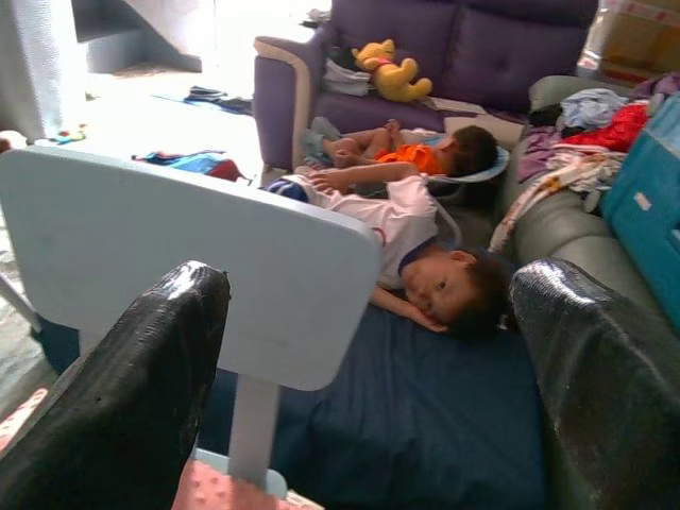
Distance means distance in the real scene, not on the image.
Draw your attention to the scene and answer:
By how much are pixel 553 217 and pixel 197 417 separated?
0.995 meters

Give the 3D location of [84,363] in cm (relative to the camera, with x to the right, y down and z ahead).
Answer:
(-3.7, 1.6, 6.3)

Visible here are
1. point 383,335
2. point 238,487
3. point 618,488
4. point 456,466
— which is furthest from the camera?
point 383,335

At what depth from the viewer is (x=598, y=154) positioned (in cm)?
99.0

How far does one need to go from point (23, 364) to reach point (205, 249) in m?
0.852

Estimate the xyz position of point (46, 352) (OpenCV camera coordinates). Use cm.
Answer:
(-55.1, 18.9, 81.2)

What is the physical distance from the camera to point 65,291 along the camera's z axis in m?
0.425

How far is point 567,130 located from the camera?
1132 millimetres

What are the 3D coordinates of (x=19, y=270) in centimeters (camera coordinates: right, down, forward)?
(-31.6, 1.8, 42.7)

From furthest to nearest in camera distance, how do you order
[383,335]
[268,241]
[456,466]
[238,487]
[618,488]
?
[383,335] → [456,466] → [238,487] → [268,241] → [618,488]

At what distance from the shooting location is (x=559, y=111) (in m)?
1.189

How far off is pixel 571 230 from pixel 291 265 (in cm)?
73.4

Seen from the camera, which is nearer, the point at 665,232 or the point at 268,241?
the point at 268,241

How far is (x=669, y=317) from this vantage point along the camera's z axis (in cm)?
62.8

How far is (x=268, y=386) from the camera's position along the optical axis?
43.4 centimetres

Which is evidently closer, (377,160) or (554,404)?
(554,404)

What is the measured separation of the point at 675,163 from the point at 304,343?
0.703 metres

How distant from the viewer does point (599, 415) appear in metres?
0.071

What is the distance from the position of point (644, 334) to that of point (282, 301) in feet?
1.067

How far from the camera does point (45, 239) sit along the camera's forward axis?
15.70 inches

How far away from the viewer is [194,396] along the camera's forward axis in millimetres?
80

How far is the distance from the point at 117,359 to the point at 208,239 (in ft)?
1.015

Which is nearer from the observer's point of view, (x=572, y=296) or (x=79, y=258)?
(x=572, y=296)
